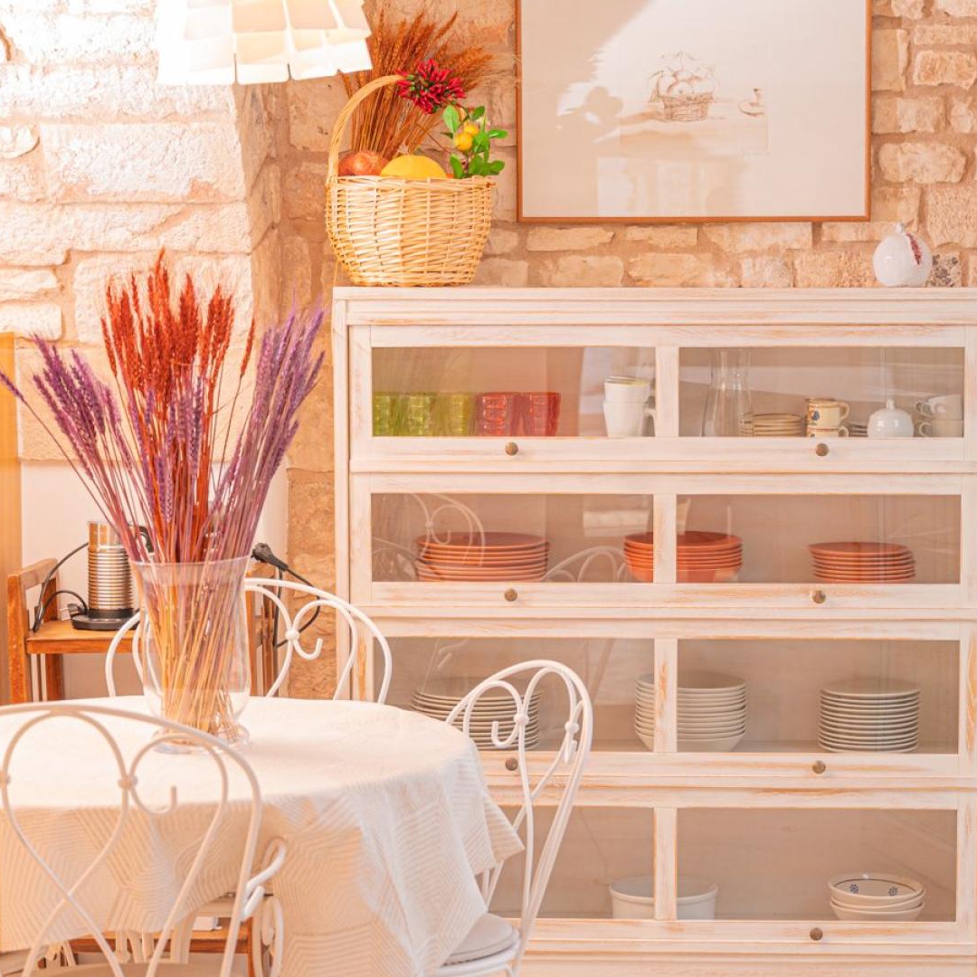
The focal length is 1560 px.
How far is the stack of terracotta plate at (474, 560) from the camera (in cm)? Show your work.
Edges: (415, 557), (549, 557)
True size ≈ 30.6 cm
Size in pixels = 549 - 415 = 134 px
Depth = focal length · true size / size in pixels = 1560 · 30.6 / 134 = 356.2 cm
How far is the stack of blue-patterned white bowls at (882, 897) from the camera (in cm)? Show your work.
Edges: (828, 897), (925, 897)
True size ≈ 22.5 cm
Size in pixels = 925 - 828 = 97 px
Depth = focal length · true size / size in pixels = 1560 · 22.5 / 97 = 361.9 cm
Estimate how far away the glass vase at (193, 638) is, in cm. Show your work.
Edges: (206, 560), (209, 734)
True size ≈ 26.3 cm
Size in pixels = √((209 - 206)² + (734 - 560)²) = 174 px
Depth = focal length · true size / size in pixels = 1560 · 26.3 / 174 = 235.8 cm
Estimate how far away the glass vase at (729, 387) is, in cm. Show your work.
Edges: (726, 349), (726, 436)
True size ≈ 20.0 cm
Size in pixels = 436 - 349 = 87 px
Depth = focal length · true size / size in pixels = 1560 · 20.0 / 87 = 358.6 cm
